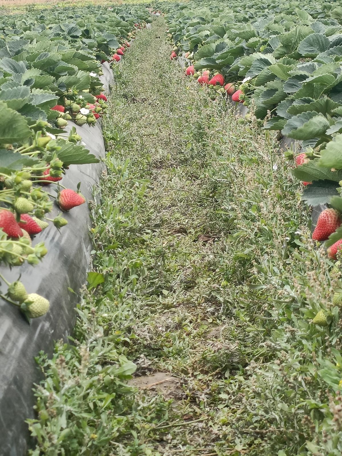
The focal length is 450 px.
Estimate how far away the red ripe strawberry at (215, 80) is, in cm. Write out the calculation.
Edges: (208, 82), (224, 82)
Real span ≈ 20.2 cm
Span in pixels = 224 - 208 = 16 px
Distance = focal length * real span / span in pixels = 450 * 20.2 / 16 = 568.1 cm
